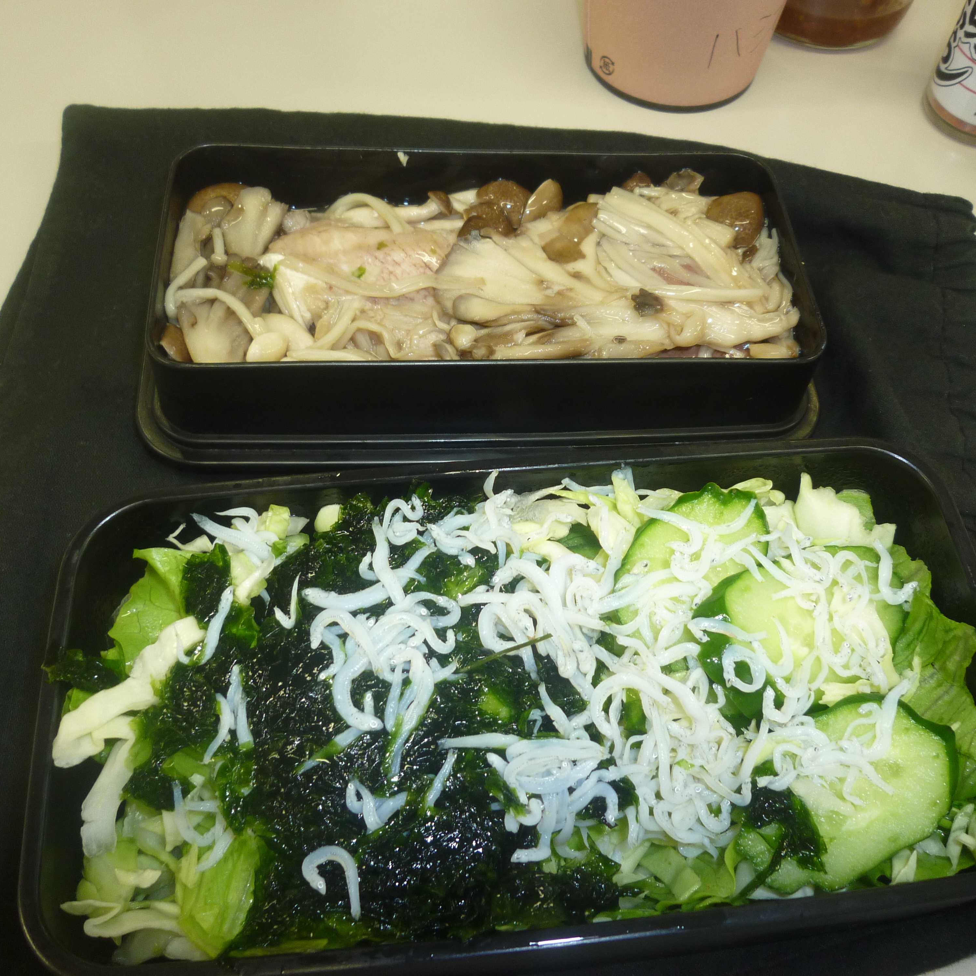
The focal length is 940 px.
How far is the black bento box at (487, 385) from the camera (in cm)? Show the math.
Edge pixels: (148, 308), (818, 308)
Physical span ≈ 18.2 cm
Span in pixels = 818 − 148 = 670 px
Depth = focal length × physical span ÷ span in pixels = 940 × 18.2 ÷ 670 = 25.5 cm
